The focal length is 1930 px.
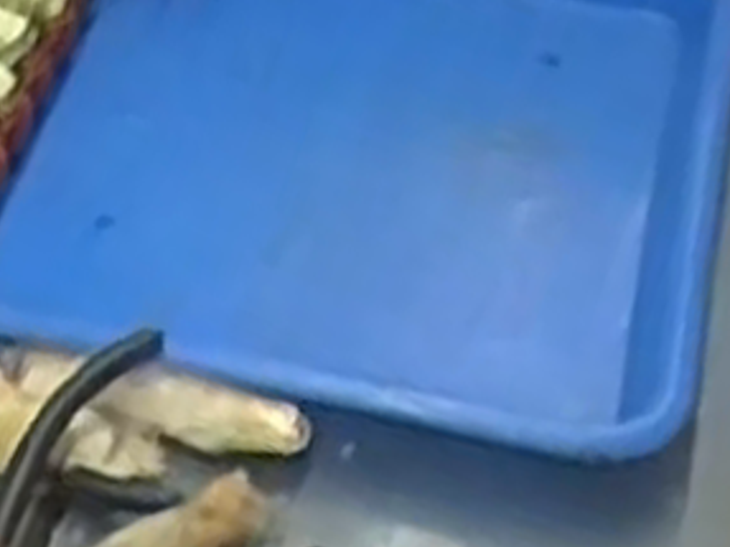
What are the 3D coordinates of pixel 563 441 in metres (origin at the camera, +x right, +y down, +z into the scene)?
(0.057, 0.048, 0.564)

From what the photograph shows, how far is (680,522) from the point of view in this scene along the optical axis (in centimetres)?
59.0

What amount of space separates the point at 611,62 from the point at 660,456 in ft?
0.62

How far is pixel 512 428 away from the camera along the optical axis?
566 mm

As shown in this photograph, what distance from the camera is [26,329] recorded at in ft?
1.93

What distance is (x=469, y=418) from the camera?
1.860 feet

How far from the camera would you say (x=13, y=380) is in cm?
58.4

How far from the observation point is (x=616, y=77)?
2.318ft

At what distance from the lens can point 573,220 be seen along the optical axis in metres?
0.66

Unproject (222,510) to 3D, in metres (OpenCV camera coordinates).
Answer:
(-0.040, 0.066, 0.545)

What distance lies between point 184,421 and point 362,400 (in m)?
0.05

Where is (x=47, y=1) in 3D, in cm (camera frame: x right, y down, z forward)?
(-11.2, -9.6, 67.5)

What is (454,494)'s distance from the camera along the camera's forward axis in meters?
0.59

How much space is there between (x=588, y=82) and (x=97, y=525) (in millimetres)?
258

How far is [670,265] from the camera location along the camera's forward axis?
0.60 metres
